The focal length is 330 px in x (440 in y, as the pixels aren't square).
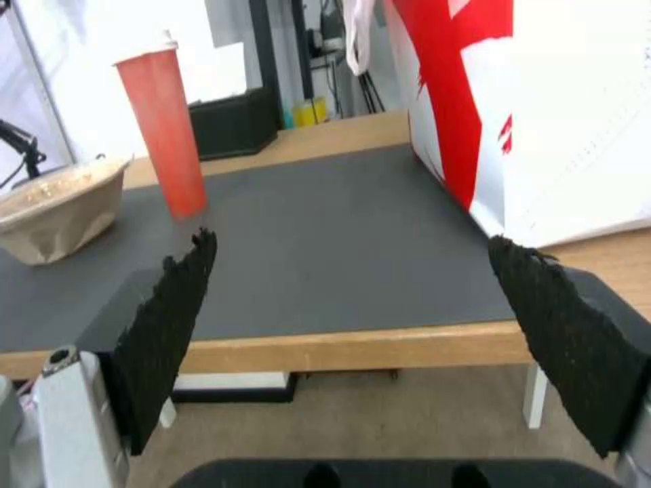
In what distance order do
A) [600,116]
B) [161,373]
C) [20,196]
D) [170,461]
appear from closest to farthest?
[161,373]
[600,116]
[20,196]
[170,461]

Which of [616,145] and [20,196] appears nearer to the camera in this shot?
[616,145]

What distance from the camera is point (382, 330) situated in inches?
9.50

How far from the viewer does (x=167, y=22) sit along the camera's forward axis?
33.38 inches

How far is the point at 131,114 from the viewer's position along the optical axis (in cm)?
94.7

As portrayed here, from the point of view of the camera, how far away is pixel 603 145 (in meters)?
0.244

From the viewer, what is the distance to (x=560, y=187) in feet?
0.843

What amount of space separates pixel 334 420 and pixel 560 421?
74.1cm

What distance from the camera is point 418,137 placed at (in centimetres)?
38.5

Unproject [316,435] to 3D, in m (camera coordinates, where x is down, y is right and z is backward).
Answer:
(0.499, -0.036, -1.140)

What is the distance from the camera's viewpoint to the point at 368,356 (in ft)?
0.790

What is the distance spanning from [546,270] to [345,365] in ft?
0.566

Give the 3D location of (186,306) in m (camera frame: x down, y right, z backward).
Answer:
(0.014, -0.042, -0.098)

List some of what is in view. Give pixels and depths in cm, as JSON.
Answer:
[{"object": "upright red drink cup", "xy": [162, 129], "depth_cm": 44.7}, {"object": "tilted beige paper bowl", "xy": [57, 211], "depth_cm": 41.9}, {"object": "takeout bag", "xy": [543, 114], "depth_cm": 24.3}]

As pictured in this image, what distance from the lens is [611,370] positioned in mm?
73

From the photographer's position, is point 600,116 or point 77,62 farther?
point 77,62

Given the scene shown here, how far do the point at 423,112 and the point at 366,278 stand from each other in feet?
0.489

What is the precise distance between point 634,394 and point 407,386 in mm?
1249
